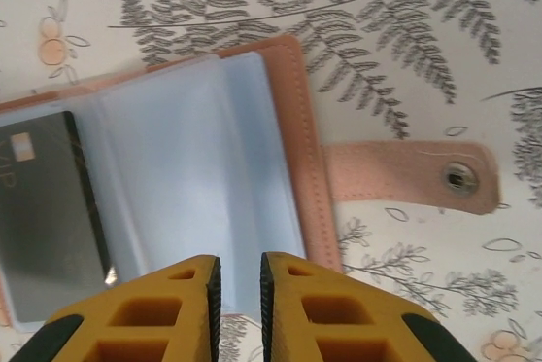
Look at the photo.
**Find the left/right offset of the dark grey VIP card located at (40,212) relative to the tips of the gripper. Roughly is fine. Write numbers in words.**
Eight centimetres left

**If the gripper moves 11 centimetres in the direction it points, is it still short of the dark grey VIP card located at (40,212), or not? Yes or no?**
No

